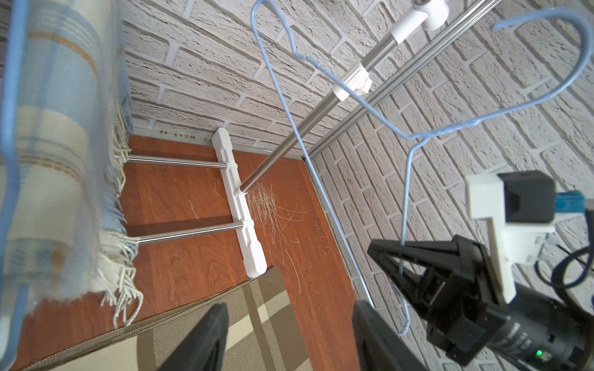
The spot at pixel (x=189, y=55) is at a depth of 399 millimeters.
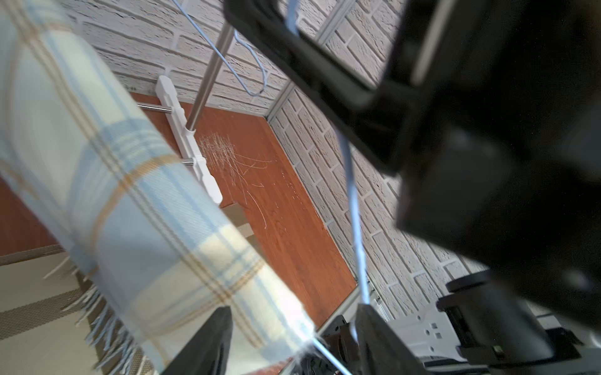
The spot at pixel (x=242, y=61) is at a depth of 660 millimeters.
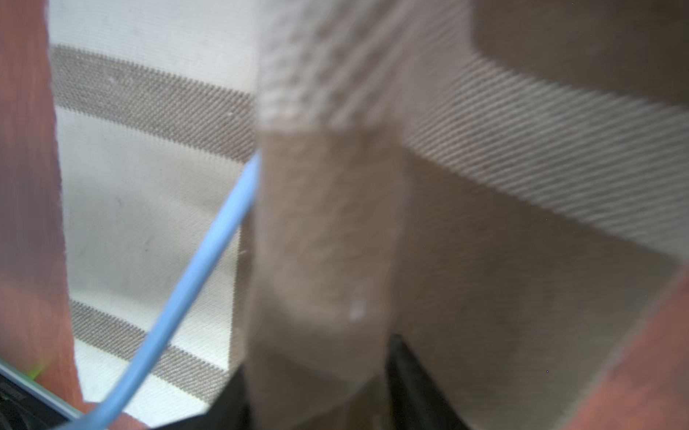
The spot at pixel (x=230, y=48) is at a depth of 106 millimeters.
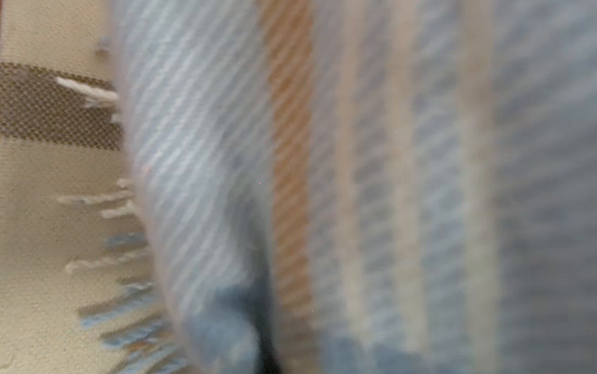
The spot at pixel (x=254, y=365) is at a depth of 81 millimeters.
